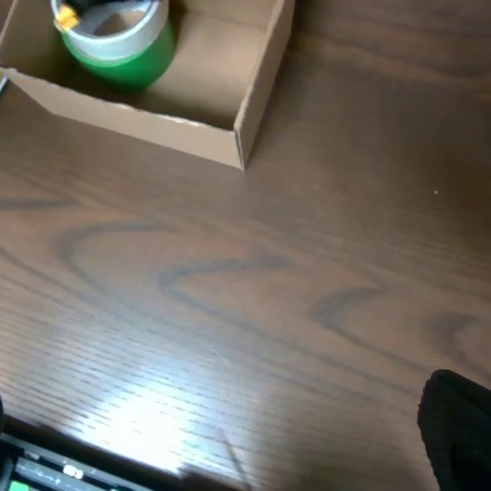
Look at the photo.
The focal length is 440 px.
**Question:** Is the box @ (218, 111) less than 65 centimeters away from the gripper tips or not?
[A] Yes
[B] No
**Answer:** [A] Yes

